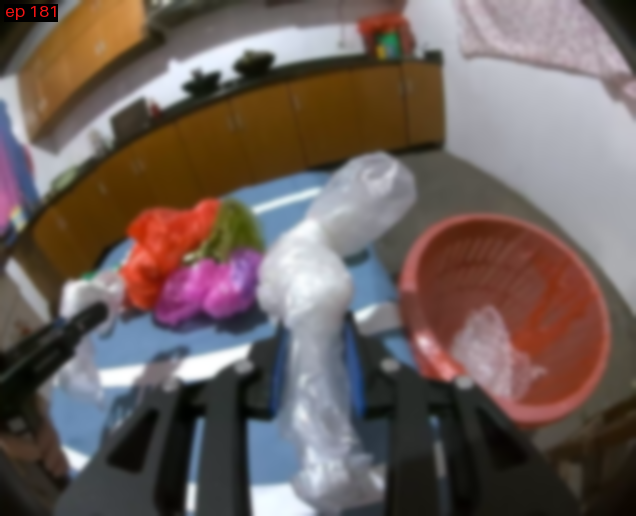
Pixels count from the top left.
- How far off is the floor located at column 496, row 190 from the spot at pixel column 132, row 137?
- 234.5 cm
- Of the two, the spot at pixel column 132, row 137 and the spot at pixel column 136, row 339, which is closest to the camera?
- the spot at pixel column 136, row 339
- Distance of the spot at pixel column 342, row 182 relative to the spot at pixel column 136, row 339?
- 30.0 cm
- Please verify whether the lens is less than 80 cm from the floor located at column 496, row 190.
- no
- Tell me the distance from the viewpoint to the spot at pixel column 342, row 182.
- 12.4 cm
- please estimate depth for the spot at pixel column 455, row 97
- 126.7 cm
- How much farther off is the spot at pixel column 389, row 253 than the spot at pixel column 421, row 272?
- 72.0 cm
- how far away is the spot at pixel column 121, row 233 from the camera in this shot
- 151.9 cm
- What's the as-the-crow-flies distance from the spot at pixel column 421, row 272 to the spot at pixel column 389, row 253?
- 74.4 cm
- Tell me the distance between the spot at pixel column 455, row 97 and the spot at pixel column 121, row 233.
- 276.6 cm
